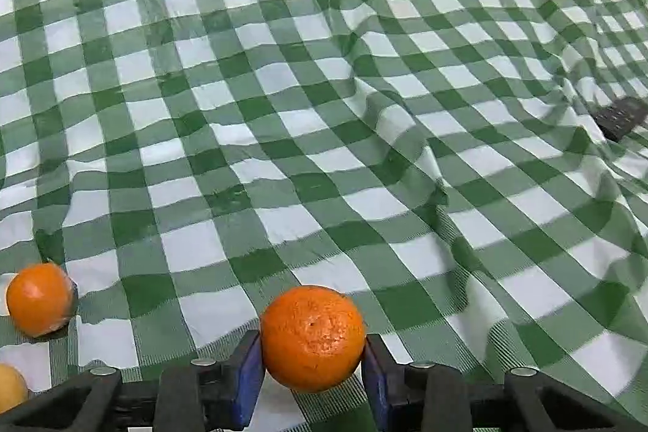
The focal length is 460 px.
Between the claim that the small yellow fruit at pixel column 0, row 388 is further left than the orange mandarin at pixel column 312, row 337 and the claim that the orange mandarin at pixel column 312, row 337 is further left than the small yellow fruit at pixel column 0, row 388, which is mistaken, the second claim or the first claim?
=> The second claim
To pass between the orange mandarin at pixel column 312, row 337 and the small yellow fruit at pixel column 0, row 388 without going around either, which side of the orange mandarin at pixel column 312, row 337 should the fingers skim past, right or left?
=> Left
